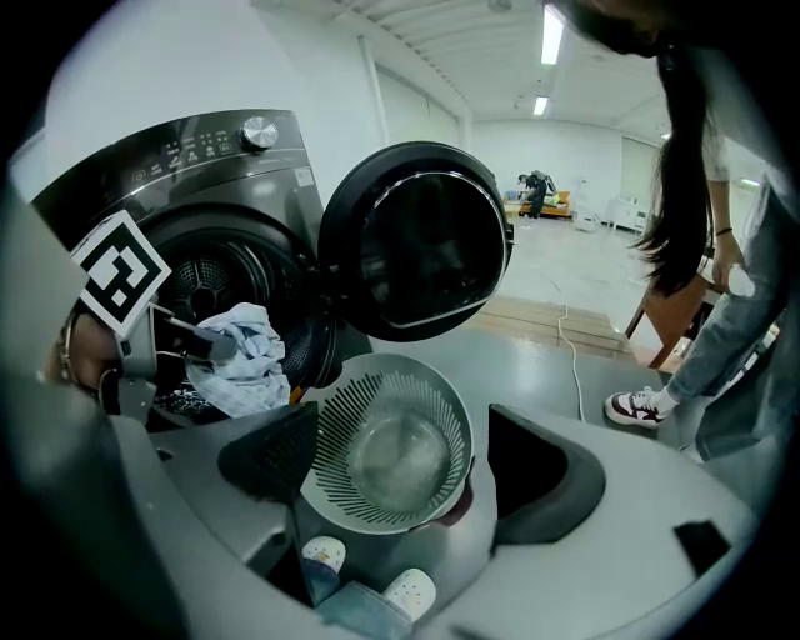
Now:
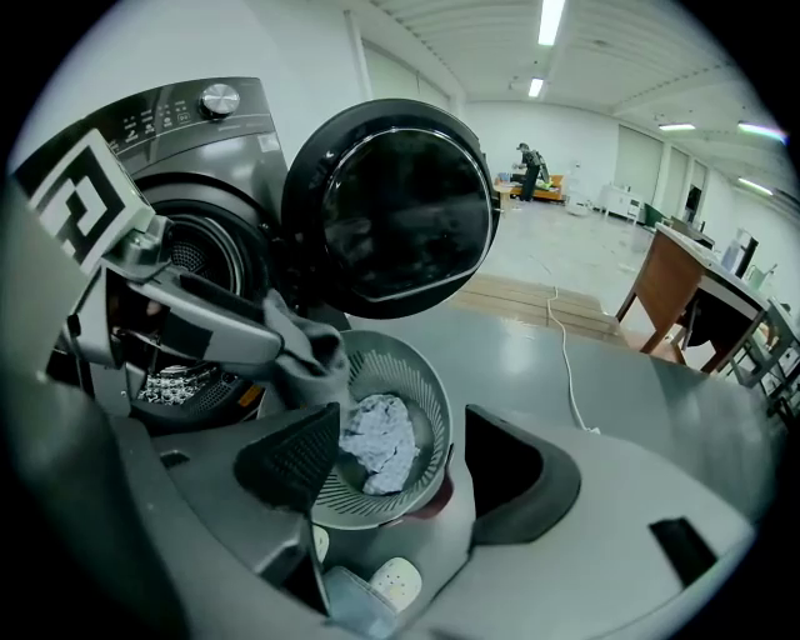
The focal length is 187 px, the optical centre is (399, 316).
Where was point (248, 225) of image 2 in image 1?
[284, 254]
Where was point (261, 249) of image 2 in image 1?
[296, 277]
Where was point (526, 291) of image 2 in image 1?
[537, 311]
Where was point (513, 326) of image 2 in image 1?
[524, 346]
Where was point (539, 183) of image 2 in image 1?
[547, 199]
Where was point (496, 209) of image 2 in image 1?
[510, 240]
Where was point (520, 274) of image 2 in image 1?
[531, 293]
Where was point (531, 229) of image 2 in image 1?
[540, 247]
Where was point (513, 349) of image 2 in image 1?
[525, 368]
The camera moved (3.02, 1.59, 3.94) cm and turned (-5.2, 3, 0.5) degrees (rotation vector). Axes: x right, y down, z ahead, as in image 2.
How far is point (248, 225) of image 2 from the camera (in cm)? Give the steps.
Match in image 1: (284, 254)
Lens distortion: too large to triangulate
Depth by eye: about 26.1 cm
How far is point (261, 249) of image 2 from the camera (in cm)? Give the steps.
Match in image 1: (296, 277)
Lens distortion: too large to triangulate
Depth by eye: about 29.8 cm
